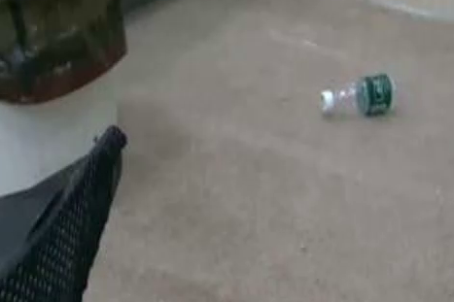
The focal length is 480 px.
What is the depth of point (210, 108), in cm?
94.9
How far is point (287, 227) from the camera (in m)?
0.706
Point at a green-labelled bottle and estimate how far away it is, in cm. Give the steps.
Location: (360, 96)
Endpoints: (320, 103), (394, 92)
Size in the image = √((394 - 320)² + (103 - 92)²) = 75 px
Physical size ≈ 15.3 cm
Depth = focal length × physical size / size in the image = 480 × 15.3 / 75 = 97.9 cm
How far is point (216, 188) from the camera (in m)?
0.762
